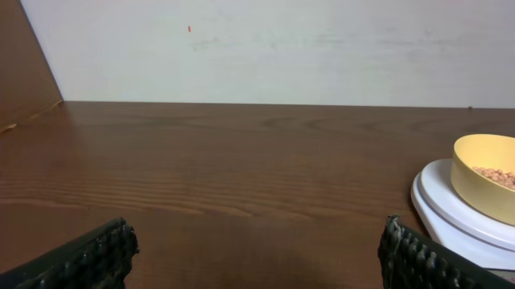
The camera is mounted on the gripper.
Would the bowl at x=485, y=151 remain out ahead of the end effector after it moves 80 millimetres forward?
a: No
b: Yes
b: Yes
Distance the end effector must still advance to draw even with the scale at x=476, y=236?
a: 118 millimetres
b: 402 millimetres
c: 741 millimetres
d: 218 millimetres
a: 118 millimetres
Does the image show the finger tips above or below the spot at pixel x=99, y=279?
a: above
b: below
a: above
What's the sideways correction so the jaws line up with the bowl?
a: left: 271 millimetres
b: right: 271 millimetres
b: right: 271 millimetres
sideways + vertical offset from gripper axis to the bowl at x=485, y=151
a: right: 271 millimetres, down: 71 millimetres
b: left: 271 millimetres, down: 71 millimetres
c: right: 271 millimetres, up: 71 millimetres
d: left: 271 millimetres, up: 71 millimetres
a: right: 271 millimetres, down: 71 millimetres
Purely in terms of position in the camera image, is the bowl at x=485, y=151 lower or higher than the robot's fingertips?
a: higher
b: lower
a: higher
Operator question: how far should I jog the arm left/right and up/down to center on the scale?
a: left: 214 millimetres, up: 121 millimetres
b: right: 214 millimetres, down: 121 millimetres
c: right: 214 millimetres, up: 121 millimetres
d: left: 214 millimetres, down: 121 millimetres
b: right: 214 millimetres, down: 121 millimetres
